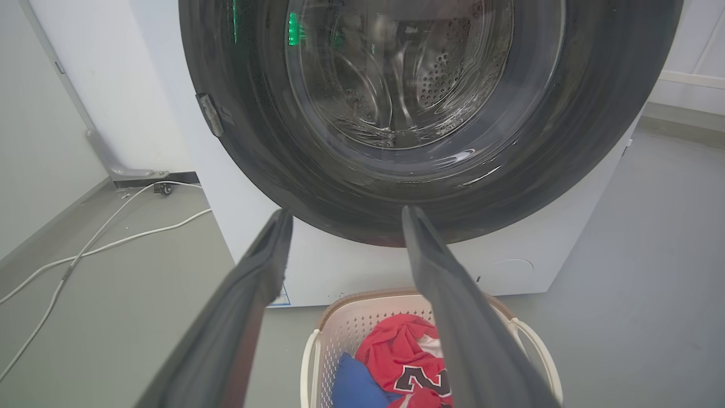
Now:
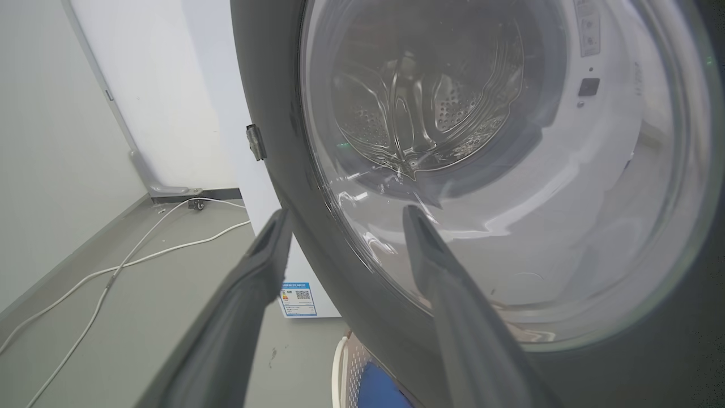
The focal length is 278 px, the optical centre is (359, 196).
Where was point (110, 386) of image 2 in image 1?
[66, 385]
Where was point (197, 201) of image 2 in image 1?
[164, 185]
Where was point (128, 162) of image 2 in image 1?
[85, 143]
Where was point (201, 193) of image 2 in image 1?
[168, 176]
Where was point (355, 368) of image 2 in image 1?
[329, 361]
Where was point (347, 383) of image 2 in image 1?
[319, 379]
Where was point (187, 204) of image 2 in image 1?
[152, 188]
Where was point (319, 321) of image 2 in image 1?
[292, 310]
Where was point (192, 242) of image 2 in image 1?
[158, 229]
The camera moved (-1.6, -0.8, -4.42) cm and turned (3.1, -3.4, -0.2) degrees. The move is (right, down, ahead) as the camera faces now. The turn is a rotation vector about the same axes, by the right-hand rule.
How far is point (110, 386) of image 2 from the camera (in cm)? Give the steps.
Same point in image 1: (66, 385)
Lens distortion: too large to triangulate
Depth ~ 54.5 cm
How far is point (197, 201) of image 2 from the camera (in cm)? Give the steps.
Same point in image 1: (164, 185)
Lens distortion: small
Corrected for the turn = (164, 185) rotated by (-3.1, 3.4, 0.2) degrees = (188, 200)
Parallax in x = 188 - 197 = -9 px, too small to triangulate
Depth ~ 111.2 cm
